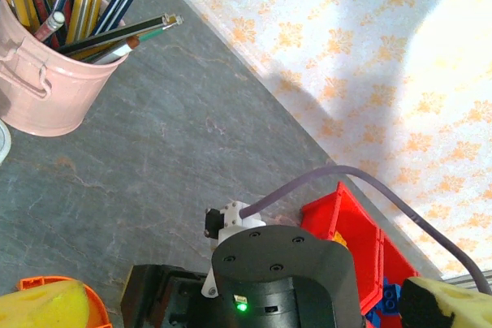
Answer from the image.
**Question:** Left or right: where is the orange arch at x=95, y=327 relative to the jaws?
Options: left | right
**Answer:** left

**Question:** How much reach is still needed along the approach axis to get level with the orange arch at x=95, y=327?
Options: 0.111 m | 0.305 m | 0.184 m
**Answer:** 0.111 m

